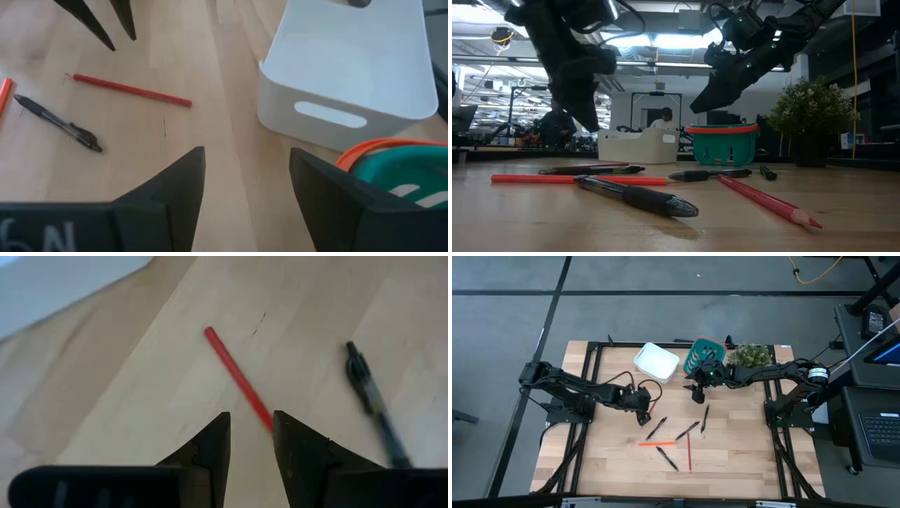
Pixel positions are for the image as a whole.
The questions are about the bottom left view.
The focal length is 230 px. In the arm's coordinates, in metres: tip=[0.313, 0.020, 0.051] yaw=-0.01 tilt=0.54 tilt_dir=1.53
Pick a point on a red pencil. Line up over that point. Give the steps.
Red pencil: at (241, 383)
Going straight down, the gripper lands at: (238, 426)
Gap right in the image ≈ 0.003 m
Gap up in the image ≈ 0.032 m
Image right, in the arm's axes = (cos(yaw), sin(yaw)) = (cos(-0.01), sin(-0.01)) = (1.000, -0.010)
Image up, in the arm's axes = (-sin(yaw), cos(yaw)) = (0.010, 1.000)
Move = gap right · image right + gap up · image up = 0.003 · (1.000, -0.010) + 0.032 · (0.010, 1.000) = (0.003, 0.032) m
Target = tip + move = (0.313, 0.020) + (0.003, 0.032) = (0.316, 0.052) m
Length of the move = √(0.003² + 0.032²) = 0.032 m
Already lined up (within 0.02 m)? 0.032 ≥ 0.02, so no
